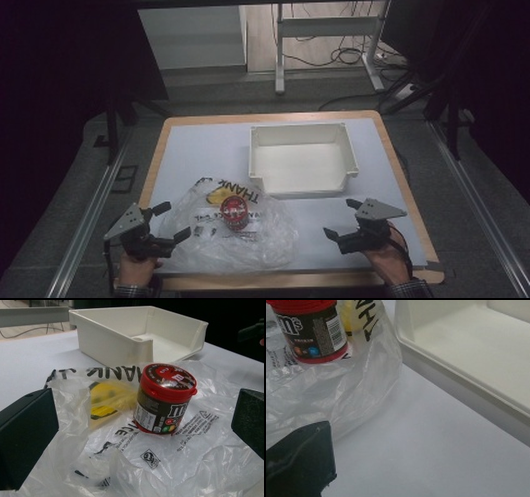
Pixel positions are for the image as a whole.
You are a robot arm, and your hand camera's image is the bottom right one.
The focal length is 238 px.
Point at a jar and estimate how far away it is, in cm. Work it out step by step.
Location: (306, 323)
Endpoints: (281, 327), (337, 313)
Span in the image = √((337 − 281)² + (327 − 313)²) = 58 px
Physical span ≈ 5.8 cm
Distance from the camera = focal length × physical span / span in the image = 238 × 5.8 / 58 = 23.8 cm
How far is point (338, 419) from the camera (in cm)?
16.7
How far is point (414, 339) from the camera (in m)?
0.306
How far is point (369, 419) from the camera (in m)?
0.212
